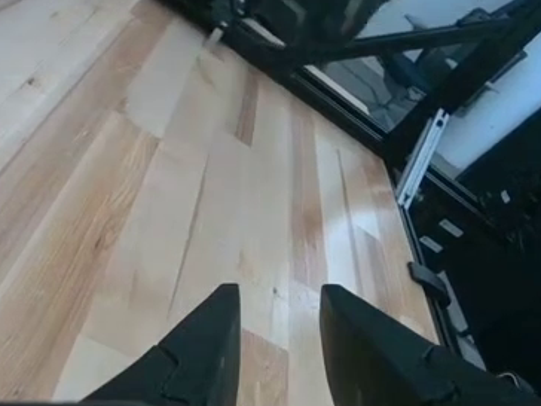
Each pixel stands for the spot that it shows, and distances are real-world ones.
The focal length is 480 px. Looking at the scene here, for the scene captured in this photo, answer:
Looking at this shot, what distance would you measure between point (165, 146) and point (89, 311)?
184 mm

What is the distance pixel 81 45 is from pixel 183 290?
253mm

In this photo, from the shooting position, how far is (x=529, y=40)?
25.00 inches

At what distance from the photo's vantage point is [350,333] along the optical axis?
0.085 m

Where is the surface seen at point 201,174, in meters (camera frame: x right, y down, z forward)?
(-0.059, -0.023, 0.402)

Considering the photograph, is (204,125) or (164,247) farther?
(204,125)

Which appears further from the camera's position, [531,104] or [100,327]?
[531,104]

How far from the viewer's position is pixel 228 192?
410 mm

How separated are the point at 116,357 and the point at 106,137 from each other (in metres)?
0.178

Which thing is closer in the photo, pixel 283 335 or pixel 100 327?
pixel 100 327

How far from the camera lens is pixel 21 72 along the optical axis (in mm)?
341

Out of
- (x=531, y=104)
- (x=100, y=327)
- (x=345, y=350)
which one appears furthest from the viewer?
(x=531, y=104)

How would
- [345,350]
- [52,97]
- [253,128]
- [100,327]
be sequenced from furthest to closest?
[253,128] > [52,97] > [100,327] > [345,350]

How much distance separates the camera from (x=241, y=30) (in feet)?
2.115

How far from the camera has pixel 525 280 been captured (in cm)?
247.1

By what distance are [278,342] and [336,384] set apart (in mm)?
238

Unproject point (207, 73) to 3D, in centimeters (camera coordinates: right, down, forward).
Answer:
(-7.3, -14.6, 55.0)

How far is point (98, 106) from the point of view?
374 millimetres

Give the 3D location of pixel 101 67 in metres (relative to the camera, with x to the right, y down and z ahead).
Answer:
(-0.148, -0.118, 0.416)

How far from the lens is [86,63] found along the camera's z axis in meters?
0.404

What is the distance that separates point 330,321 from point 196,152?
0.340m

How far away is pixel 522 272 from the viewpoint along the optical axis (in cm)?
250.6

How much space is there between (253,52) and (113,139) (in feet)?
1.149
